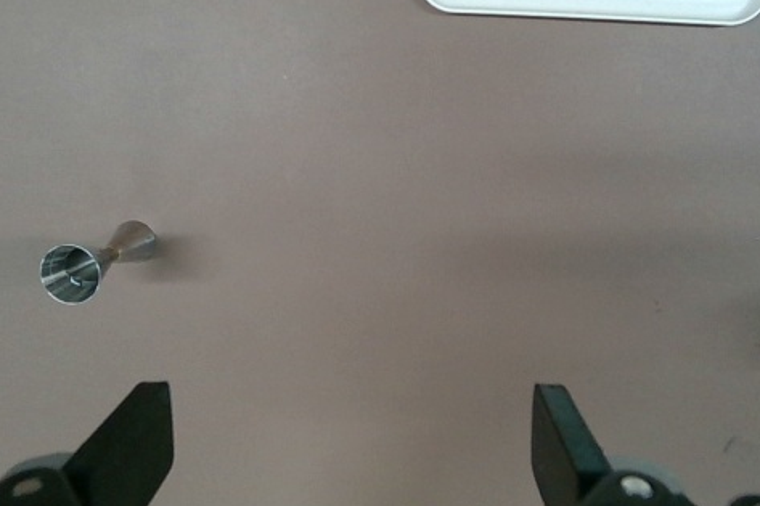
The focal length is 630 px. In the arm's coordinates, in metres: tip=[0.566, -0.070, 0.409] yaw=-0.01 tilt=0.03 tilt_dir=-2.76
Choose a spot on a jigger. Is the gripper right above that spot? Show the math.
Jigger: pixel (73, 269)
Going straight down, the gripper lands at: (391, 210)
Error right in the image ≈ -0.249 m
Error up in the image ≈ -0.029 m
Image right, in the arm's axes = (cos(yaw), sin(yaw)) = (cos(-0.01), sin(-0.01)) = (1.000, -0.010)
Image up, in the arm's axes = (-sin(yaw), cos(yaw)) = (0.010, 1.000)
Move = error right × image right + error up × image up = -0.249 × (1.000, -0.010) + (-0.029) × (0.010, 1.000) = (-0.249, -0.027) m
New position = tip + move = (0.566, -0.070) + (-0.249, -0.027) = (0.317, -0.097) m
Distance to move = √((-0.249)² + (-0.027)²) = 0.250 m
Lined up (within 0.02 m)? 0.250 ≥ 0.02, so no
